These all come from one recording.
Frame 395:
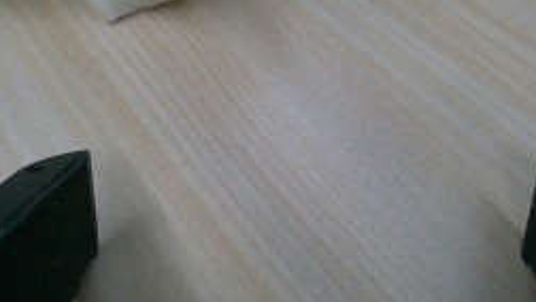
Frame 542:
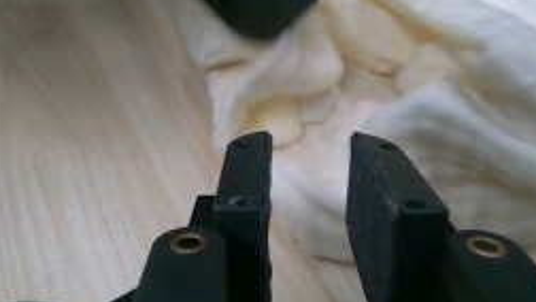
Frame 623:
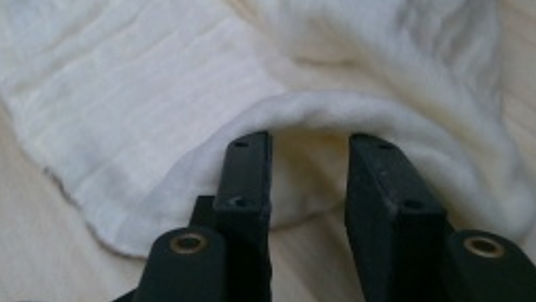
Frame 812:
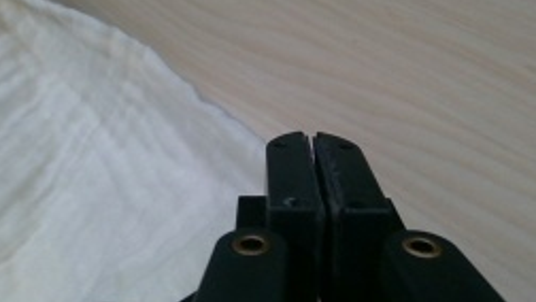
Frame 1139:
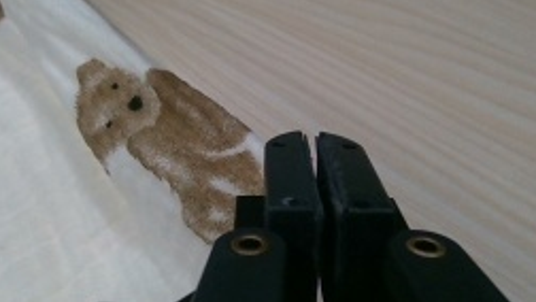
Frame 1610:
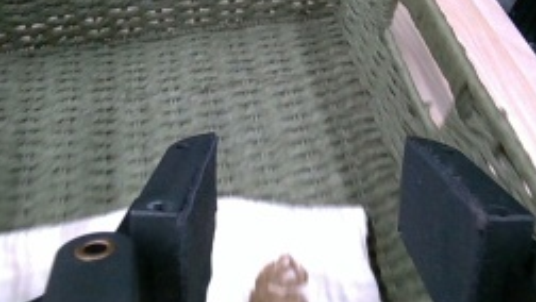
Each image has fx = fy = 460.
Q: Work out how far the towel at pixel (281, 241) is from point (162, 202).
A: 0.208 m
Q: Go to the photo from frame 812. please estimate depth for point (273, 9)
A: 0.282 m
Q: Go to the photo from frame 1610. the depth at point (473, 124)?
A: 0.210 m
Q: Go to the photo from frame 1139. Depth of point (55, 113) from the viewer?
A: 0.194 m
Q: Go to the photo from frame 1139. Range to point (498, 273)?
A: 0.148 m
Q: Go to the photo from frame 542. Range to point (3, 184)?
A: 0.173 m
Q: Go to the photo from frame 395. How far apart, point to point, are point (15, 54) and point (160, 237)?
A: 0.066 m
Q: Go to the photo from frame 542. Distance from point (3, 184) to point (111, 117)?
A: 0.047 m
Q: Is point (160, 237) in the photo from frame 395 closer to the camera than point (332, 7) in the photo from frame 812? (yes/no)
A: Yes
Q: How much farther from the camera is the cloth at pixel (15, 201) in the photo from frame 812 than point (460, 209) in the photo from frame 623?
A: 0.097 m
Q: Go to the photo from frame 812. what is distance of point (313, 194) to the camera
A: 0.081 m
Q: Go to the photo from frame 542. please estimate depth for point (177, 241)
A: 0.067 m
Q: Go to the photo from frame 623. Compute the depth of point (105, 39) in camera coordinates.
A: 0.166 m
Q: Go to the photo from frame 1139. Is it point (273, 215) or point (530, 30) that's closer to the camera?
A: Point (273, 215)
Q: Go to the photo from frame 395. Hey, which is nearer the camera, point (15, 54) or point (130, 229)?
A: Point (130, 229)
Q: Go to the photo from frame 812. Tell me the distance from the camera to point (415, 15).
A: 0.266 m
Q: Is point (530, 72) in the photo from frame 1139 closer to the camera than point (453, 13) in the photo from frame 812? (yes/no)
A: Yes
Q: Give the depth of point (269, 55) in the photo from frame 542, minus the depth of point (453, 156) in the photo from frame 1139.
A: -0.032 m
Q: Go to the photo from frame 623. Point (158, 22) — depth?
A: 0.165 m
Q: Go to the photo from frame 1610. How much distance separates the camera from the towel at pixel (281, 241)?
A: 0.276 m
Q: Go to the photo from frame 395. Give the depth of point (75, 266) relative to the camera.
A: 0.077 m
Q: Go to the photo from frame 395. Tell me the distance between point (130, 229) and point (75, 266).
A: 0.025 m
